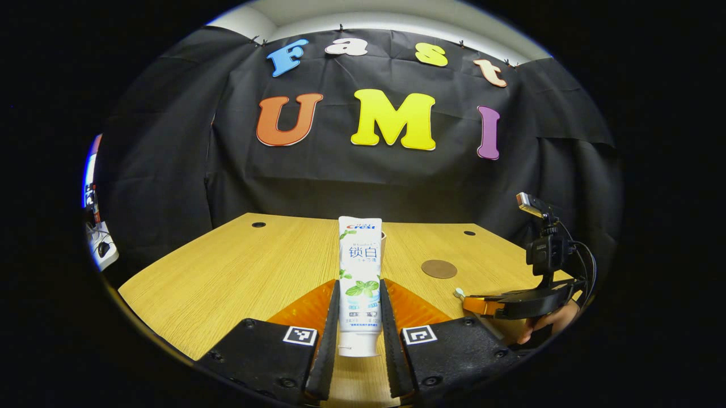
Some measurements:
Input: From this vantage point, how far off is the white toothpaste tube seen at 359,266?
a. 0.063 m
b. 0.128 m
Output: b.
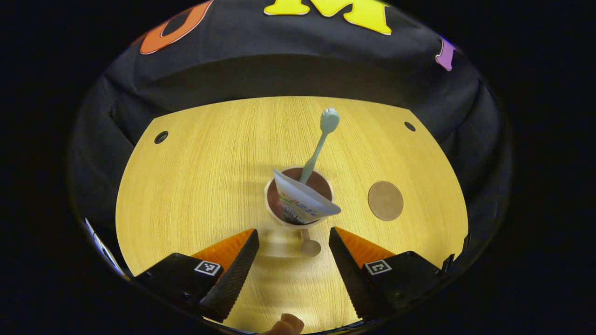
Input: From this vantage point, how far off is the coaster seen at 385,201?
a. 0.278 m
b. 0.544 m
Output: a.
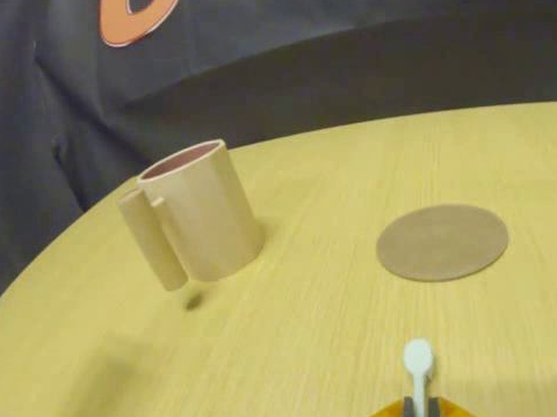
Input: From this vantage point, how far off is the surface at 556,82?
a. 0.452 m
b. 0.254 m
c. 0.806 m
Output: a.
